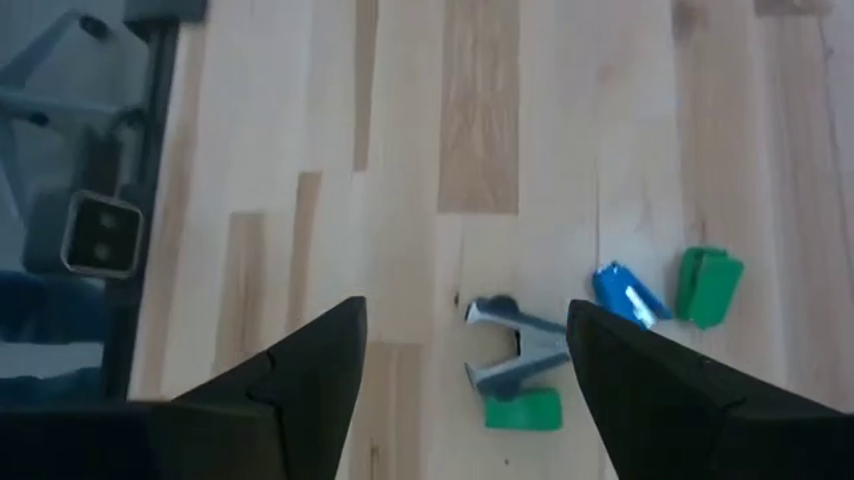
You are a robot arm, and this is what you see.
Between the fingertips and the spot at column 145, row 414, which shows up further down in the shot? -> the spot at column 145, row 414
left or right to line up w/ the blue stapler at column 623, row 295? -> right
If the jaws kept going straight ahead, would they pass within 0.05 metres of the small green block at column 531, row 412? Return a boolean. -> false
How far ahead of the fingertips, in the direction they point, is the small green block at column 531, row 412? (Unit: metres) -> 0.070 metres
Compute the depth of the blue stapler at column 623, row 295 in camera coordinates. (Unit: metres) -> 0.214 metres
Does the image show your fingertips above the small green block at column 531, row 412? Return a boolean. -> true
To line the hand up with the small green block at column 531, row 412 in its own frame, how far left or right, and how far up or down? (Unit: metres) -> 0.039 metres right, then 0.093 metres down
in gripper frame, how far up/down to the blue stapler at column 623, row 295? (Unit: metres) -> 0.044 metres down
